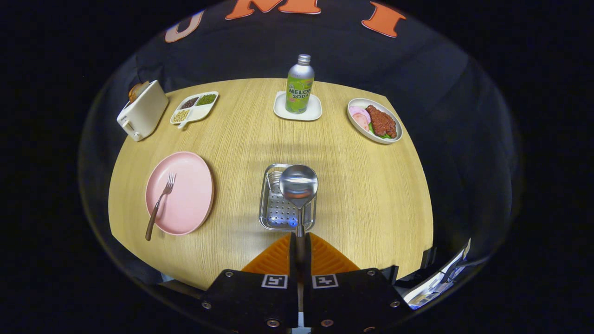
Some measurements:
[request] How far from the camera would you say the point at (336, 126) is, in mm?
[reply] 389 mm
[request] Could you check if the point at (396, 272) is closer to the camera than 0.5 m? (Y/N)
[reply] Y
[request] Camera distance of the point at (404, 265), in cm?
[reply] 24.1 cm
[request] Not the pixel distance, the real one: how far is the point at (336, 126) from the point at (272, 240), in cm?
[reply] 35.4 cm
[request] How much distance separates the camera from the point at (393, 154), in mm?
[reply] 374 mm
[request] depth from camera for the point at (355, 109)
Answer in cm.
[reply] 40.2 cm
